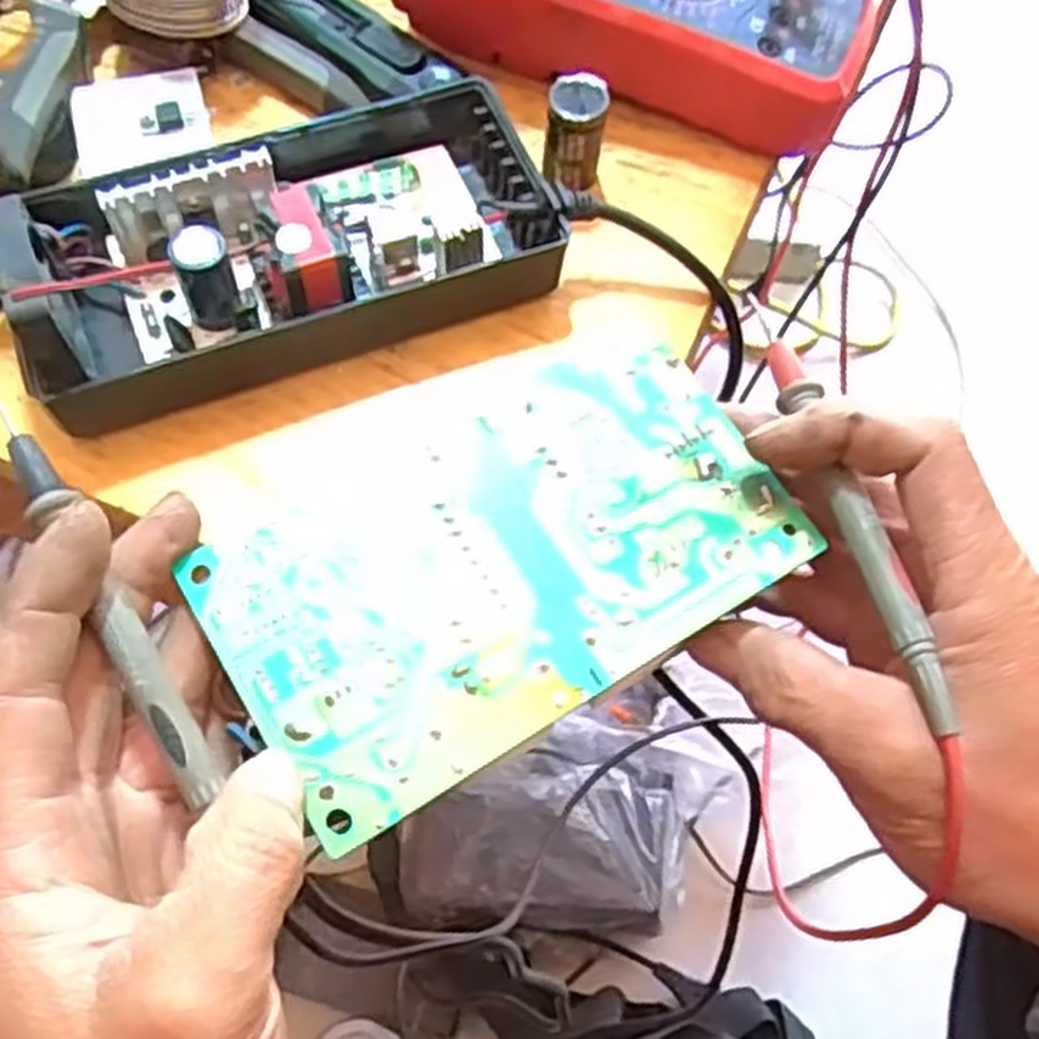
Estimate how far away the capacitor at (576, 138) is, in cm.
38.4
